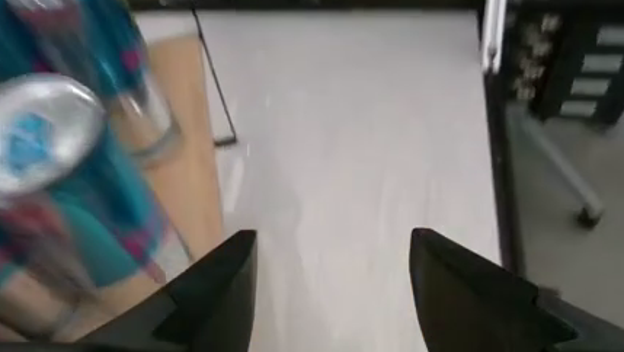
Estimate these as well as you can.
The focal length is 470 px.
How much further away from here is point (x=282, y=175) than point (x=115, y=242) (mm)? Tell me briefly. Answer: Around 305 mm, I think.
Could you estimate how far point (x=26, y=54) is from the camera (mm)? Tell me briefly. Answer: Roughly 247 mm from the viewpoint.
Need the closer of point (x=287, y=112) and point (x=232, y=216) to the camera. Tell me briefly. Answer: Point (x=232, y=216) is the nearer one.
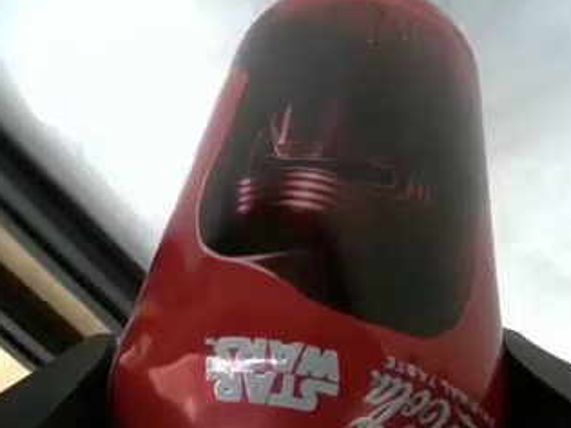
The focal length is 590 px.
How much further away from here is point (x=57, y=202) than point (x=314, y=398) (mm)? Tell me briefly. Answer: Around 142 mm, I think.
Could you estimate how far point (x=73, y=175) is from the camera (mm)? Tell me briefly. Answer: Roughly 214 mm from the viewpoint.
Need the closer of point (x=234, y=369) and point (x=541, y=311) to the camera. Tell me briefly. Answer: Point (x=234, y=369) is the nearer one.
